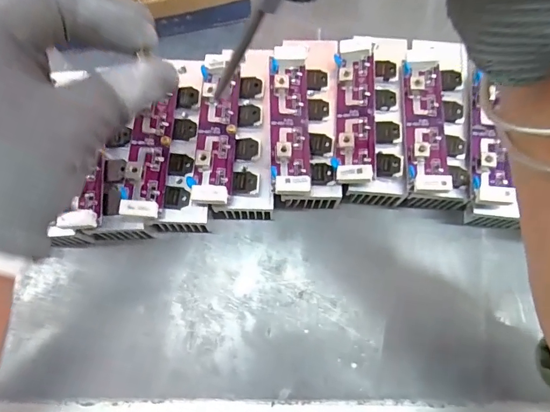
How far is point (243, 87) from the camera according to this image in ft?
0.990

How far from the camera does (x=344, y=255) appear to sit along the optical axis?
30.8 cm

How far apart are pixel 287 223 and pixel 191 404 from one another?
141 millimetres

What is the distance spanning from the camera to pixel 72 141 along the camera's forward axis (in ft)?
0.571

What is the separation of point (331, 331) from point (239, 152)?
0.140 meters

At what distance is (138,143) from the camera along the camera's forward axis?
0.283 meters

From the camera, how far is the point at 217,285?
0.998 feet

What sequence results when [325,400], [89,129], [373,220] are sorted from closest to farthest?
[89,129], [325,400], [373,220]

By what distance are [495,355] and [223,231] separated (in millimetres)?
209

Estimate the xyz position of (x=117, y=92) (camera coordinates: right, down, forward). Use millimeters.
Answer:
(-71, -51, 187)

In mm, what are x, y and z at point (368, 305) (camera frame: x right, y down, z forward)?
(67, 71, 299)

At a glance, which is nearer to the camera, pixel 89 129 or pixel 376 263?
pixel 89 129

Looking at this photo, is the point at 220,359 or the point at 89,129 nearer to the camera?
the point at 89,129

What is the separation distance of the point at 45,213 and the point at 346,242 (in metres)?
0.201

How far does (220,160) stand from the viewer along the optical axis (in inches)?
11.17

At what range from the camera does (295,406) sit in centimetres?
28.3

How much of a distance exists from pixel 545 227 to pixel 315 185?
0.154 metres

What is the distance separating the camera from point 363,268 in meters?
0.306

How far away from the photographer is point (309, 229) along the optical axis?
1.023ft

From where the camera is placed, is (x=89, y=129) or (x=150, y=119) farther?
(x=150, y=119)

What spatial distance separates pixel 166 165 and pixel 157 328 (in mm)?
117

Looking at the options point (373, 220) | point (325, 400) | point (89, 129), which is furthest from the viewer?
point (373, 220)

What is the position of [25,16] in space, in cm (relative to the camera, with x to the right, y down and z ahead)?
(-9.5, -7.2, 15.9)
